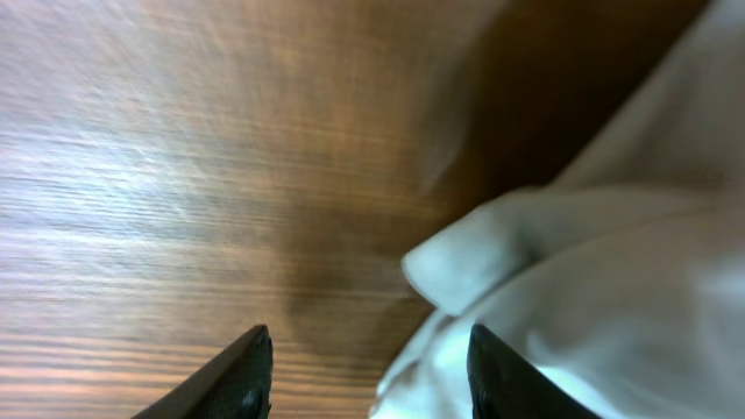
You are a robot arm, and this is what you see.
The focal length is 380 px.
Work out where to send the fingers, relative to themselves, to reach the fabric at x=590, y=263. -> 5.4 cm to the right, then 2.0 cm up, then 0.6 cm forward.
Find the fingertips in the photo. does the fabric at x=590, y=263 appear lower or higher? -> Higher.
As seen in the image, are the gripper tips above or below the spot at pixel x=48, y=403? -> Above.
